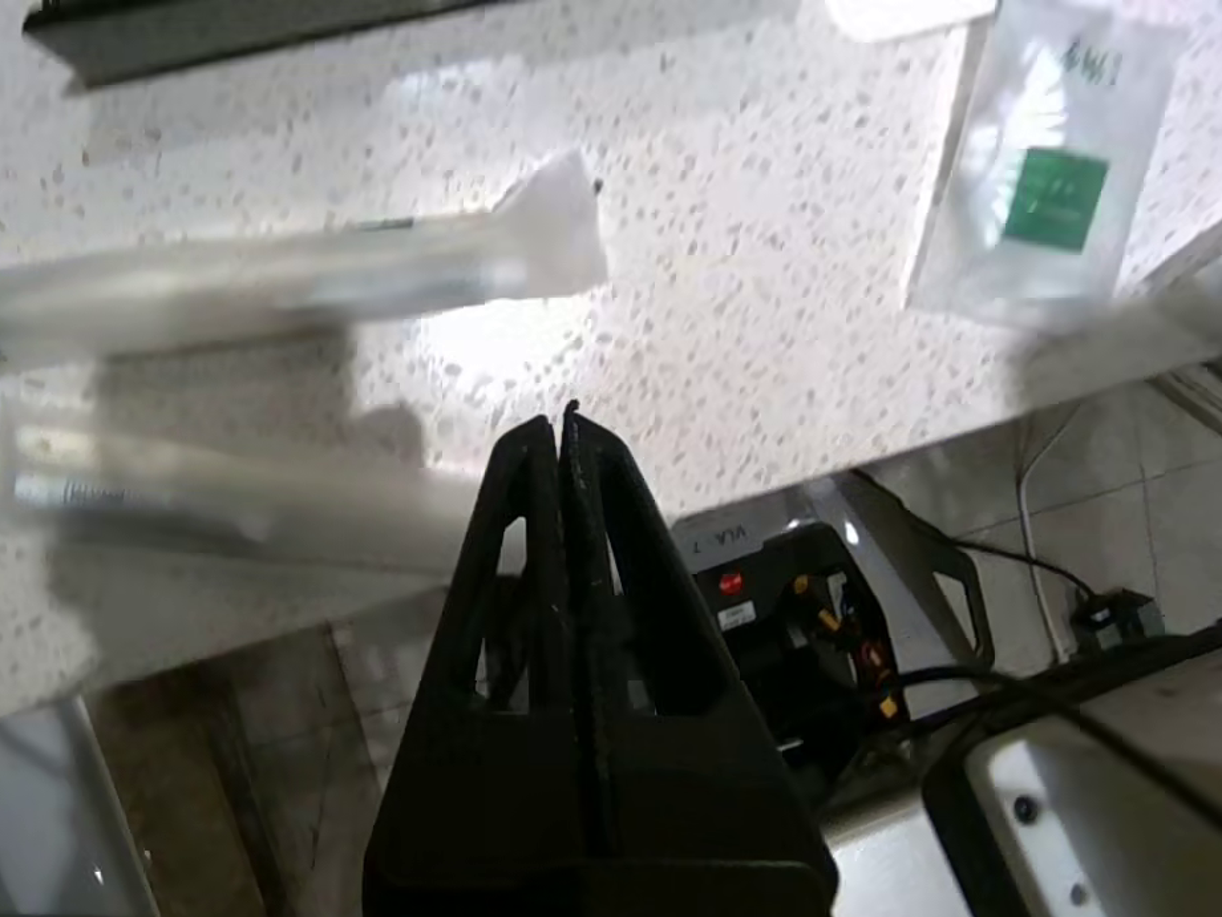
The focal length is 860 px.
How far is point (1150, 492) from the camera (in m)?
1.318
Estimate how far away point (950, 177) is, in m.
0.276
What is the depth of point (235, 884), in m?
0.573
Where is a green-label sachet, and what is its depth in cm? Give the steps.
Pixel: (1049, 174)
Edges: (957, 143), (1140, 195)
Span in the image = sqrt((1140 - 957)^2 + (195 - 143)^2) = 190 px
Real span: about 6.3 cm
Distance = focal length * real span / span in the image = 860 * 6.3 / 190 = 28.5 cm
